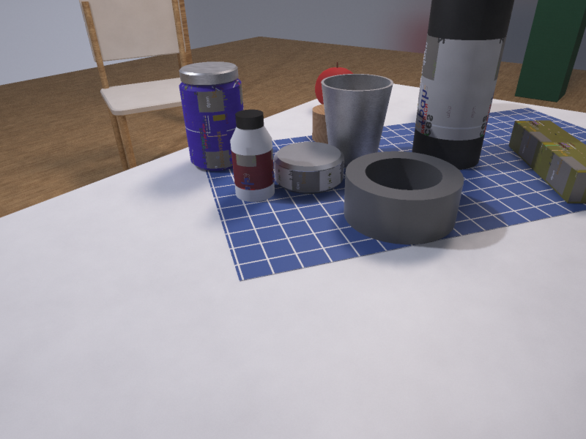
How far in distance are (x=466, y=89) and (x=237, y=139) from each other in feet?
0.890

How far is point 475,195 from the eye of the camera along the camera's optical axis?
1.590 ft

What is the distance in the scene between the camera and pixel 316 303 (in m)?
0.339

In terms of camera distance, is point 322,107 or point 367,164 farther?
point 322,107

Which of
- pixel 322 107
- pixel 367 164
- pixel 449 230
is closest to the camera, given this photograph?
pixel 449 230

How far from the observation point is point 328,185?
0.493m

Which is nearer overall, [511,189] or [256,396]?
[256,396]

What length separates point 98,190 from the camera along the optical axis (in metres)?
0.519

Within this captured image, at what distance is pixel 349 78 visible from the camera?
566mm

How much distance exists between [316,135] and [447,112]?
0.638 ft

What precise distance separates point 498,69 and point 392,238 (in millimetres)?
260

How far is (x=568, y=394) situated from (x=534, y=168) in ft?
1.143

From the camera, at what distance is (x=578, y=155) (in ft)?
1.579

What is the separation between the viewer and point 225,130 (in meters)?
0.529

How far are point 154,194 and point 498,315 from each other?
383 millimetres

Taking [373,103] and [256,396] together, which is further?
[373,103]

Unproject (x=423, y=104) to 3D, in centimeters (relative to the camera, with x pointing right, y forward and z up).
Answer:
(16.3, 53.4, 14.5)

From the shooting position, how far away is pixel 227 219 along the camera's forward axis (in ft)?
1.483

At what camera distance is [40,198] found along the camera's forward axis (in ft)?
6.675

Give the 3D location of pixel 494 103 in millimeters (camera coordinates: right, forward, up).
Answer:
(375, 793, 217)

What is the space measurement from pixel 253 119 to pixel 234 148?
1.51 inches

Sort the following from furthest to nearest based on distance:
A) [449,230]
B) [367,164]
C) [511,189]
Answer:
[511,189] > [367,164] > [449,230]

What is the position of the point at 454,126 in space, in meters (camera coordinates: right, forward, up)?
(0.196, 0.516, 0.113)
